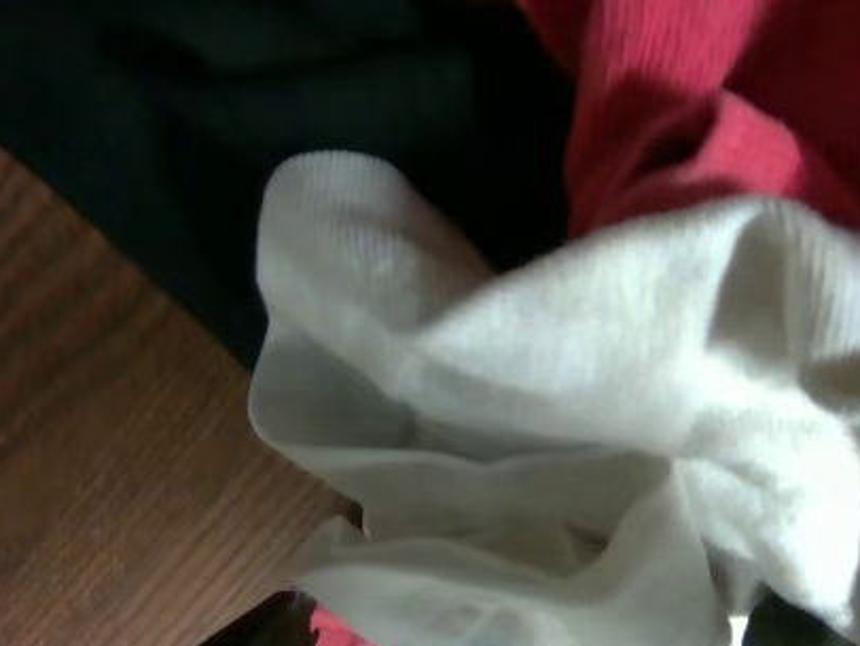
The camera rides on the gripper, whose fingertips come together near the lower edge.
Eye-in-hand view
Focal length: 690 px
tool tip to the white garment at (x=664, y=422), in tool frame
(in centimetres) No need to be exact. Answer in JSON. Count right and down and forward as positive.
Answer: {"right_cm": 1, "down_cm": -4, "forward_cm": -2}
